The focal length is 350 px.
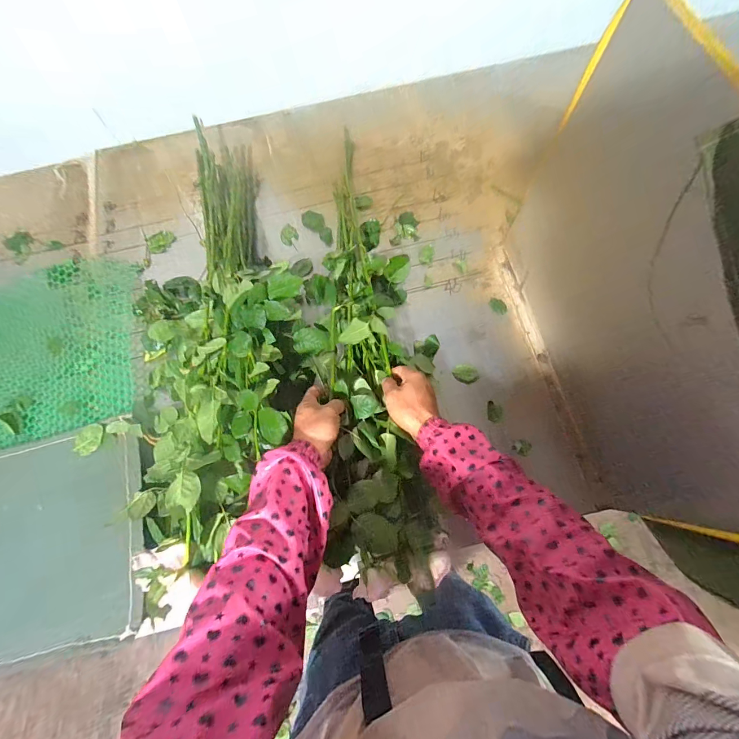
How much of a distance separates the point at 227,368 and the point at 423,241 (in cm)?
43.9

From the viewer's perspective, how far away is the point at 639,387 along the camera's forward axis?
1.620ft

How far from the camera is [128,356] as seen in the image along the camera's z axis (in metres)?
0.637

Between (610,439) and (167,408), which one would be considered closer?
(610,439)

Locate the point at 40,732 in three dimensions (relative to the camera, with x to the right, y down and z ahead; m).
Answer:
(-1.036, 1.142, 1.099)

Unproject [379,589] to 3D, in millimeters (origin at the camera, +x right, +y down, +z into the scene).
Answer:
(13, 280, 446)

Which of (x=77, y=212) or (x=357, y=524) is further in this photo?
(x=77, y=212)

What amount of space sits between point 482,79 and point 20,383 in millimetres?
1128

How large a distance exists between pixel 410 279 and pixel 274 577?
53.8 centimetres

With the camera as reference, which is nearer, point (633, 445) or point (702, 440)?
point (702, 440)

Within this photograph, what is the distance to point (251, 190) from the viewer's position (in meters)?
0.740

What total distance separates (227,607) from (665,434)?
0.563 metres

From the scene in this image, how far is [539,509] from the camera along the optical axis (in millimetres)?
360

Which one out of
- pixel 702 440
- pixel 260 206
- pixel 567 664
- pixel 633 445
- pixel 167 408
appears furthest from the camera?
pixel 260 206

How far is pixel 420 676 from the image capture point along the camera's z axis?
1.311 feet

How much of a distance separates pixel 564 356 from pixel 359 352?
1.128 ft

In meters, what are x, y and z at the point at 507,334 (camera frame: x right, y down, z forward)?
(0.254, -0.065, 0.640)

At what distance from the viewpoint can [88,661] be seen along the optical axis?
3.825ft

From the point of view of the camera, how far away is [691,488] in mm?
451

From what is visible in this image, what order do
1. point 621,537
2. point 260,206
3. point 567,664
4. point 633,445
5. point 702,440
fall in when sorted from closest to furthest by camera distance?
point 567,664
point 702,440
point 633,445
point 260,206
point 621,537

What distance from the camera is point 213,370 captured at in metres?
0.542

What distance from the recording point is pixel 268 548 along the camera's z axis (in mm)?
344

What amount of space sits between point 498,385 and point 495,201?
1.227 ft
